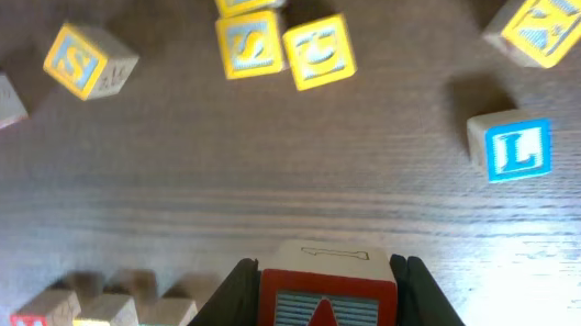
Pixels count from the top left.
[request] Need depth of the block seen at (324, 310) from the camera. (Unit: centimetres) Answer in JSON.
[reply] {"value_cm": 7.2}
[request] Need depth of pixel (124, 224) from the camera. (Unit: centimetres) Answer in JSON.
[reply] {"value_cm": 27.0}
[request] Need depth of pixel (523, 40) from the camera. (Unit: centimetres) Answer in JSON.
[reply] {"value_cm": 15.8}
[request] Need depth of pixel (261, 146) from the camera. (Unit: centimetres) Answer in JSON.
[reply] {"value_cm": 23.2}
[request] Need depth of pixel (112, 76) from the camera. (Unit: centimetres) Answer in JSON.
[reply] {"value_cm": 21.7}
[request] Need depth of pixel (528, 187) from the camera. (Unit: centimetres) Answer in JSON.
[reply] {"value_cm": 20.9}
